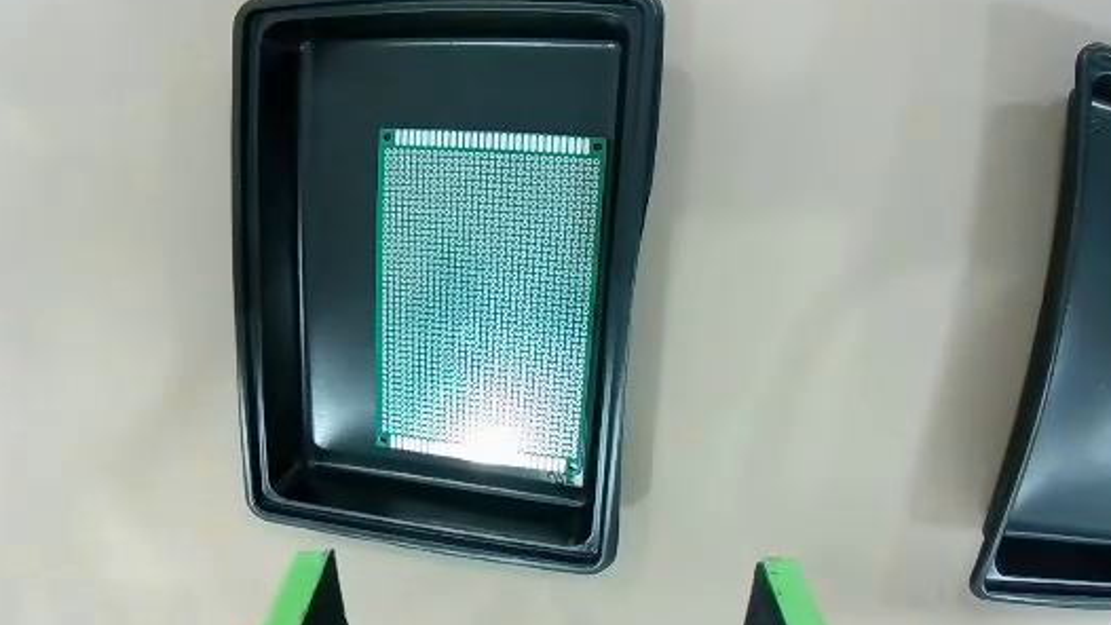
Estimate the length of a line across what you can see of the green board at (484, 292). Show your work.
Actual size: about 12.1 cm
Endpoints: (476, 463), (493, 132)
Apparent size = sqrt((493 - 476)^2 + (463 - 132)^2) = 331 px
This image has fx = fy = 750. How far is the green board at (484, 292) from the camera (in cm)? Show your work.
Distance = focal length * actual size / apparent size = 750 * 12.1 / 331 = 27.4 cm
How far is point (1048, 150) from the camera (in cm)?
21.2
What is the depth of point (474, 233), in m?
0.258
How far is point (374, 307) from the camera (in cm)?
27.2
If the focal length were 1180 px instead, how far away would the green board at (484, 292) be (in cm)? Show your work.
Distance = focal length * actual size / apparent size = 1180 * 12.1 / 331 = 43.1 cm
